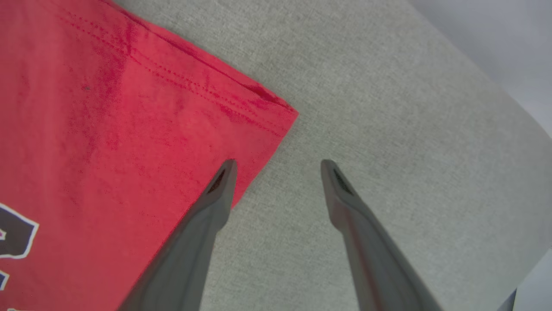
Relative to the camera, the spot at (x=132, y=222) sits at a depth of 15.4 centimetres.
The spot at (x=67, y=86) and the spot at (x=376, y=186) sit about 23.4 centimetres from each other.
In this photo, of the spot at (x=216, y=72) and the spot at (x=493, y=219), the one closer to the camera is the spot at (x=216, y=72).
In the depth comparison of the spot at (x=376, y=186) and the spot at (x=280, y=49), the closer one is the spot at (x=280, y=49).
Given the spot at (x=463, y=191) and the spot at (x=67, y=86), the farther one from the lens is the spot at (x=463, y=191).
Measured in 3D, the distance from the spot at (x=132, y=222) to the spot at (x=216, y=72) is 12.5 centimetres.
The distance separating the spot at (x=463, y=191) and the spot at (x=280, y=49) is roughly 21.7 centimetres.
